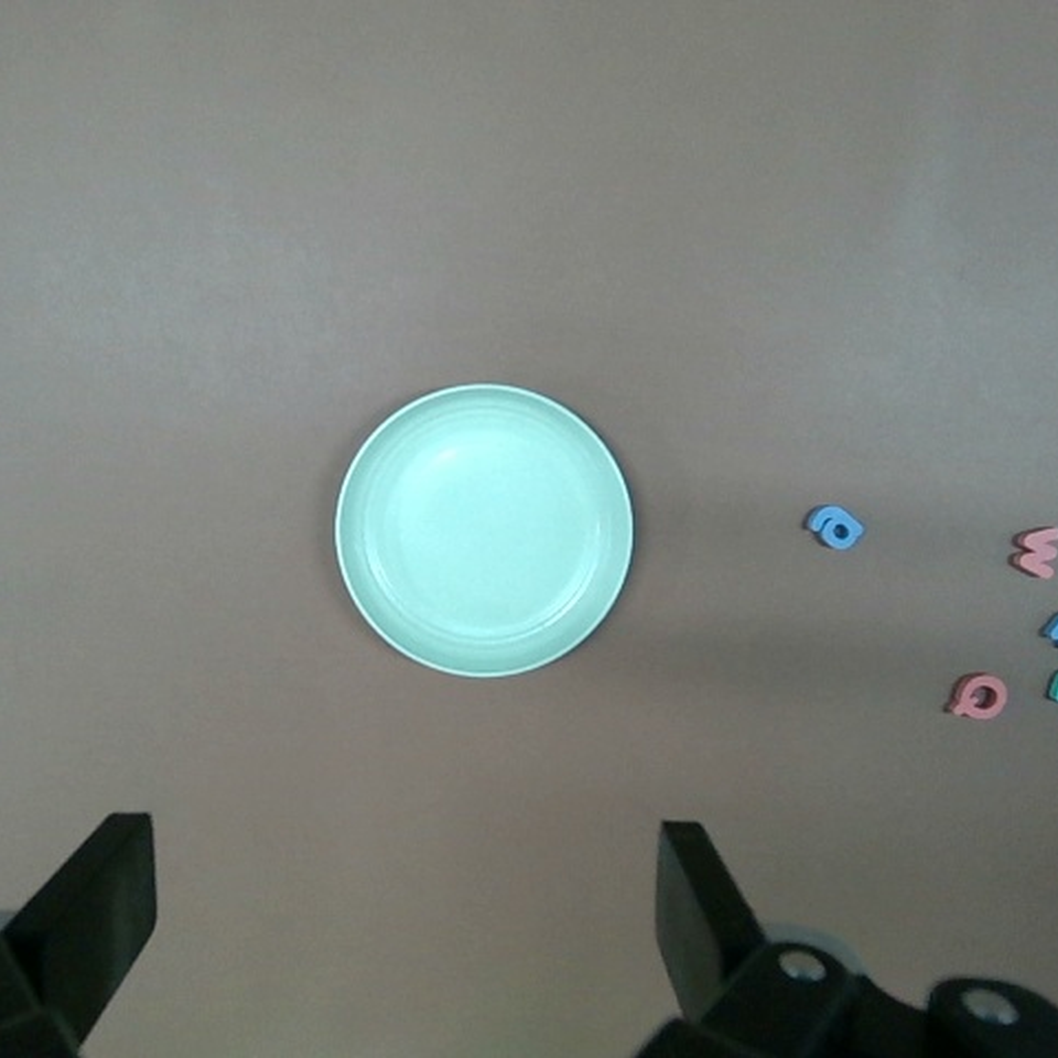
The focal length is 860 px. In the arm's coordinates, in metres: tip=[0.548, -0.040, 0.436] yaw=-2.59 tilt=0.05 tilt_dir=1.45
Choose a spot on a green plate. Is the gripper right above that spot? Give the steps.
Green plate: at (483, 532)
Spot straight below the gripper: (470, 545)
Gap right in the image ~ 0.009 m
Gap up in the image ~ 0.009 m
Image right, in the arm's axes = (cos(yaw), sin(yaw)) = (cos(-2.59), sin(-2.59)) = (-0.852, -0.524)
Image up, in the arm's axes = (-sin(yaw), cos(yaw)) = (0.524, -0.852)
Move = gap right * image right + gap up * image up = 0.009 * (-0.852, -0.524) + 0.009 * (0.524, -0.852) = (-0.003, -0.012) m
Goal = tip + move = (0.548, -0.040) + (-0.003, -0.012) = (0.545, -0.052) m
Length of the move = sqrt((-0.003)**2 + (-0.012)**2) = 0.012 m
Lined up (within 0.02 m)? 0.012 < 0.02, so yes
